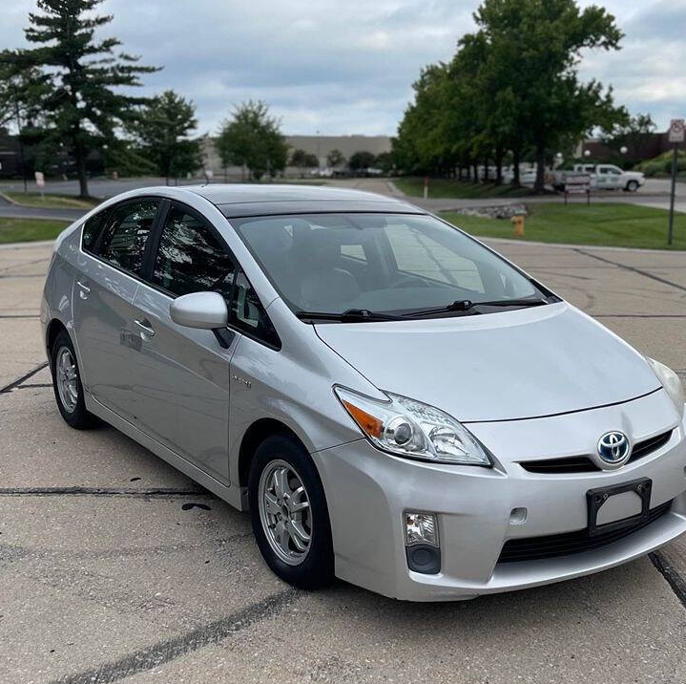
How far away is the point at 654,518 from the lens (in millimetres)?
3488

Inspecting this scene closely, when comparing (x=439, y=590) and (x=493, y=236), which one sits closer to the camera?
(x=439, y=590)

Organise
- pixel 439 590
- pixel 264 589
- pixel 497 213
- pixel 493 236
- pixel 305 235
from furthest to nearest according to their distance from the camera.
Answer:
pixel 497 213 > pixel 493 236 > pixel 305 235 > pixel 264 589 > pixel 439 590

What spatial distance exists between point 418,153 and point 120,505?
7558 centimetres

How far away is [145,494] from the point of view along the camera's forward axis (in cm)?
462

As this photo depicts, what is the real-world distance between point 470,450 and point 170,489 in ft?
7.27

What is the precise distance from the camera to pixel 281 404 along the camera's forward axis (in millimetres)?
3421

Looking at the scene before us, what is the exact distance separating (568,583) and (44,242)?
73.2 ft

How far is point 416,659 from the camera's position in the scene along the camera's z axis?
305 centimetres

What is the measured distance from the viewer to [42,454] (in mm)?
5300

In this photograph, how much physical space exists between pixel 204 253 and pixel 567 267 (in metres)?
12.5

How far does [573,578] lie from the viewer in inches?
126

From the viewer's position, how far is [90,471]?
499 cm

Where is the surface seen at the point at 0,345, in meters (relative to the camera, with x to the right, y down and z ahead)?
(-3.47, 0.04, 8.68)

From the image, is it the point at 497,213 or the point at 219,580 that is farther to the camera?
the point at 497,213

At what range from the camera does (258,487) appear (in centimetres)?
364

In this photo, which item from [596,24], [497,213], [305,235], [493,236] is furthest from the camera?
[596,24]

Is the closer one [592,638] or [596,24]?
[592,638]

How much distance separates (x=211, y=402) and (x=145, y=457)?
59.3 inches

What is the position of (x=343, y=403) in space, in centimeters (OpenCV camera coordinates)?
(0, 23, 321)

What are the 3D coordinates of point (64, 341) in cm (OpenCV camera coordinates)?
(-185, 0, 569)

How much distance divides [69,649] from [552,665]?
179 cm

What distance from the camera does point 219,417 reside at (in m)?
3.86
